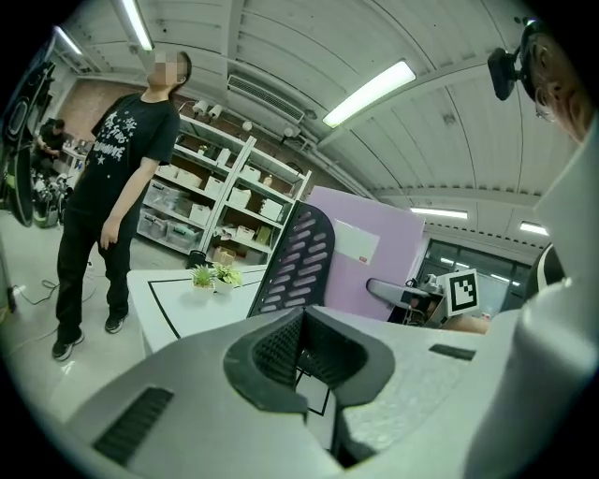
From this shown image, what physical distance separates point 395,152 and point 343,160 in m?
1.222

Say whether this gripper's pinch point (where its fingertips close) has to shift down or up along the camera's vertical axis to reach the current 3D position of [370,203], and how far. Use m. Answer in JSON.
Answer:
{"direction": "up", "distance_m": 0.124}

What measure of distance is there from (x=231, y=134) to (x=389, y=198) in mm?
4038

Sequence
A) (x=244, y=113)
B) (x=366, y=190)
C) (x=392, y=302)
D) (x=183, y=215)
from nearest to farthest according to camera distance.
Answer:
(x=392, y=302) → (x=183, y=215) → (x=244, y=113) → (x=366, y=190)

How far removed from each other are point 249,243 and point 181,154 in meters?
1.932

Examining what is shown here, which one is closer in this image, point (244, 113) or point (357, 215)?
point (357, 215)

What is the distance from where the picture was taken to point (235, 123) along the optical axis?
2.109 metres

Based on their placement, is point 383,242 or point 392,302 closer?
point 392,302

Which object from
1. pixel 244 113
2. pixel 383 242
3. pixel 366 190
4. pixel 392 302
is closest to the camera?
pixel 392 302

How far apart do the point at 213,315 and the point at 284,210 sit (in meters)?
2.365

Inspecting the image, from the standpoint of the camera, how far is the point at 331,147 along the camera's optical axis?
262.6cm

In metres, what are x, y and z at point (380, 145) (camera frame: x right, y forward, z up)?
(1.342, 1.968, 1.606)

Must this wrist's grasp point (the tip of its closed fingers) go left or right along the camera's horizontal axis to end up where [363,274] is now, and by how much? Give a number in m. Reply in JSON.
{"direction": "right", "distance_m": 0.103}

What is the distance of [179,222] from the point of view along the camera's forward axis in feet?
5.362

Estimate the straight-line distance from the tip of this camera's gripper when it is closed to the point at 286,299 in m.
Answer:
0.180

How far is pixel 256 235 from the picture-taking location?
7.962 ft

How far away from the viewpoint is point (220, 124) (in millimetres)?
2027

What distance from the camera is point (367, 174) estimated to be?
118.69 inches

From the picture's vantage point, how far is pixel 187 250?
169.9 centimetres

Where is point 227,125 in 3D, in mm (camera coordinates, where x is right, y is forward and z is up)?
(-1401, 2082, 2168)

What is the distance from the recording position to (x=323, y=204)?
29.2 cm

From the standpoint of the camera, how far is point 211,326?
0.798 feet

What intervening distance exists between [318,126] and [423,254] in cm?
479.6

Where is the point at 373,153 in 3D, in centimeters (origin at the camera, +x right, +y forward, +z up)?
(135.0, 224.2, 160.4)

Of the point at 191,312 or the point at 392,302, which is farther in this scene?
the point at 191,312

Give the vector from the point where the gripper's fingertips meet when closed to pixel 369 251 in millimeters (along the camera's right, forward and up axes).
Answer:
(114, 130, 32)

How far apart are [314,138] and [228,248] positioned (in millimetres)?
2598
